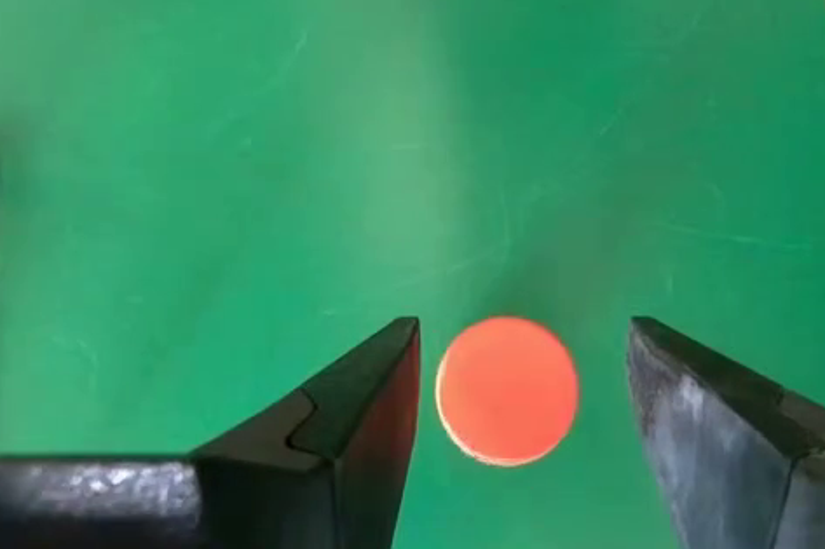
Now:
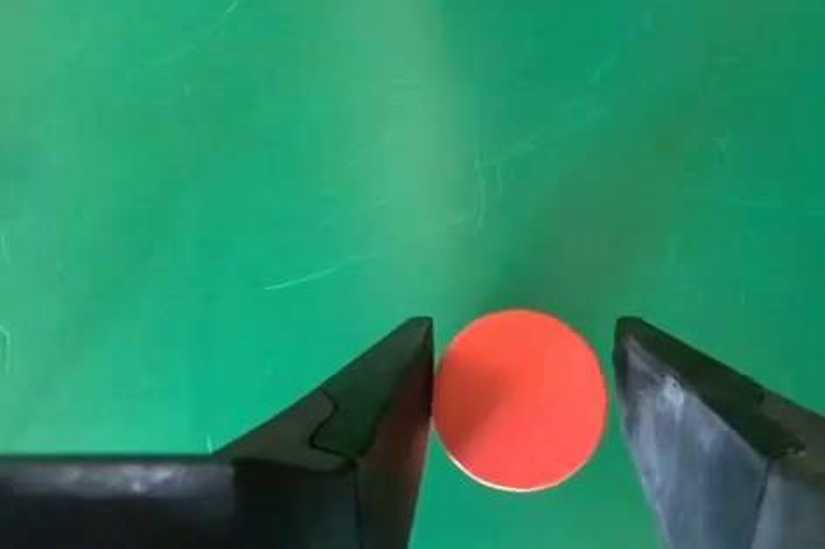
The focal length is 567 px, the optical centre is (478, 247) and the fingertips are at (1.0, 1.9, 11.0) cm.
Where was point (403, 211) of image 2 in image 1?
[433, 246]
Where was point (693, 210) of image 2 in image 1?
[683, 243]
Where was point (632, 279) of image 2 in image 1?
[628, 302]
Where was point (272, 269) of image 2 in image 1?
[323, 298]
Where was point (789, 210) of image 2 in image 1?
[770, 244]
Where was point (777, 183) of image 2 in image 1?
[759, 221]
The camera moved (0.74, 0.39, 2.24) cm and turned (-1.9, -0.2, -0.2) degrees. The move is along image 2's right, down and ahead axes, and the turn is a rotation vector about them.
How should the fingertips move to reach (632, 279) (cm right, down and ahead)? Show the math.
Match in image 1: (628, 302)
Lens distortion: small
Corrected for the turn = (628, 302) rotated by (1.9, 0.2, 0.2) degrees = (630, 284)
Parallax in y = 284 - 279 = 5 px, too small to triangulate
Estimated depth: about 14.7 cm
Right of the camera = (x - centre x) * depth / focal length = (632 - 478) * 14.7 / 567 = 4.0 cm
Down from the camera = (y - centre y) * depth / focal length = (279 - 247) * 14.7 / 567 = 0.8 cm
Offset = (right, down, depth) - fingertips = (4.0, 0.8, 14.7) - (1.0, 1.9, 11.0) = (3.0, -1.1, 3.7) cm
Is that point where the fingertips would close? no
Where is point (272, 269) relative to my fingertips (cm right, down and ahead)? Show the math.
Match in image 1: (323, 298)
Lens distortion: small
Corrected for the turn = (323, 298) rotated by (1.9, 0.2, 0.2) degrees = (325, 279)
Parallax in x = 325 - 272 = 53 px
Pixels from centre = 325 - 478 = -153 px
Depth = (focal length * move right - pixels from centre * move ahead) / parallax = (567 * 0.74 - (-153) * 2.24) / 53 = (419.58 - (-342.72)) / 53 = 762.3 / 53 = 14.4 cm
Right of the camera = (x - centre x) * depth / focal length = (272 - 478) * 14.4 / 567 = -5.2 cm
Down from the camera = (y - centre y) * depth / focal length = (269 - 247) * 14.4 / 567 = 0.6 cm
Offset = (right, down, depth) - fingertips = (-5.2, 0.6, 14.4) - (1.0, 1.9, 11.0) = (-6.2, -1.3, 3.4) cm
Is that point where the fingertips would close? no
